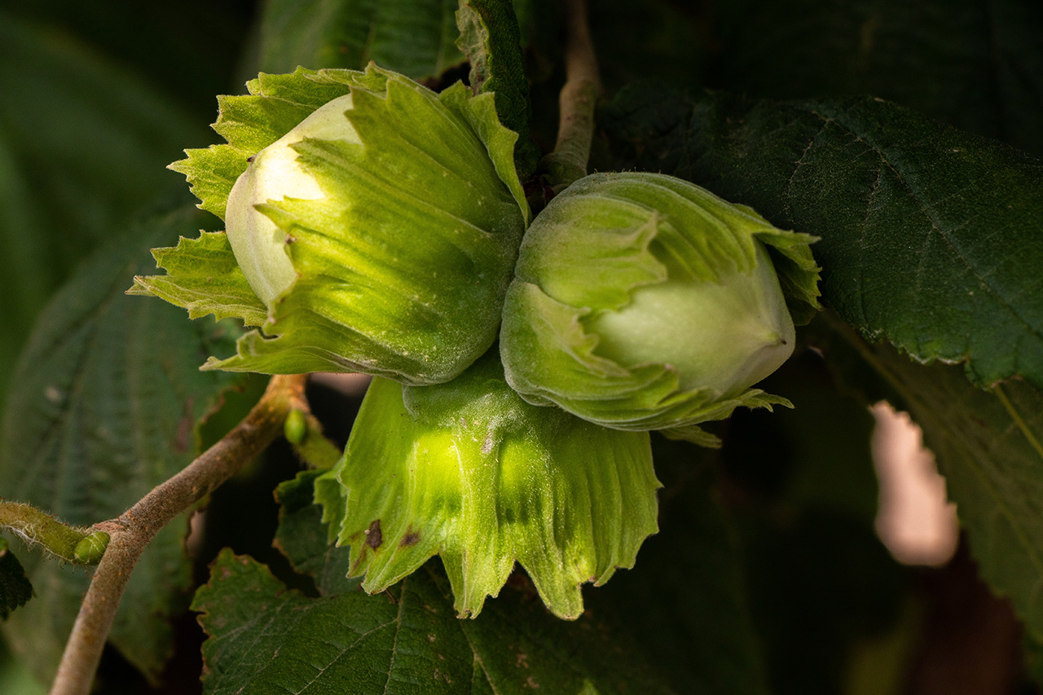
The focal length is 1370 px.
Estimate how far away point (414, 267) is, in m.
0.111
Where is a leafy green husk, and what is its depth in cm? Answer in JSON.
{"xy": [367, 230], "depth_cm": 11.0}
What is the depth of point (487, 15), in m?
0.123
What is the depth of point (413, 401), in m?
0.120
